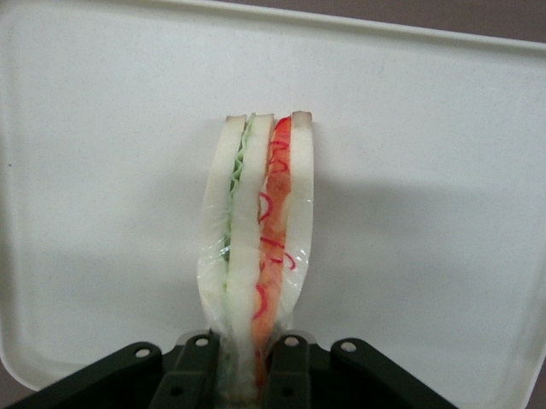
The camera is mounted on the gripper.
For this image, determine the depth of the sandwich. The depth is 5.9 in.
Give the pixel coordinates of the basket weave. No basket weave in view, so I can't say.
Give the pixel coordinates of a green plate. I can't tell, because I don't see any green plate.
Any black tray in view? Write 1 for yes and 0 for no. 0
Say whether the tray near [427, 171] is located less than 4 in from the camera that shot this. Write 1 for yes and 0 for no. 0
